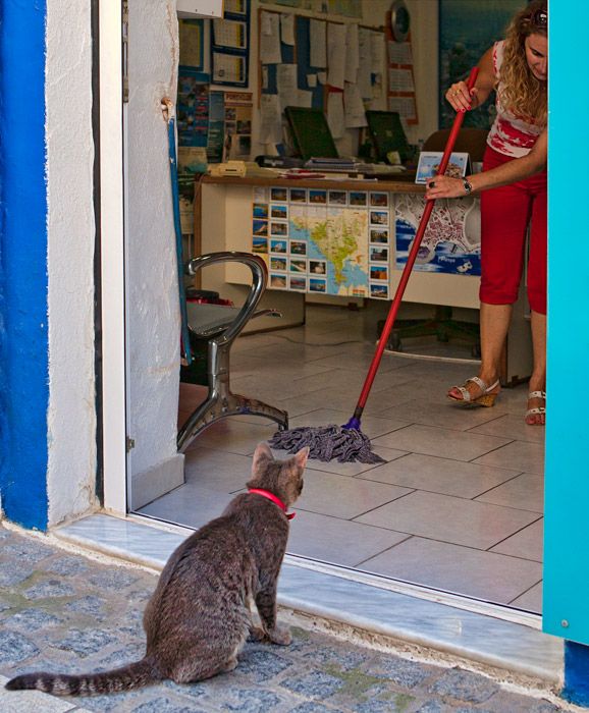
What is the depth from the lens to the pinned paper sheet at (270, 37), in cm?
713.7
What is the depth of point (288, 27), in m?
7.29
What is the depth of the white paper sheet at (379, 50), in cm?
828.1
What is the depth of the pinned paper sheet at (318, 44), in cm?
760.2
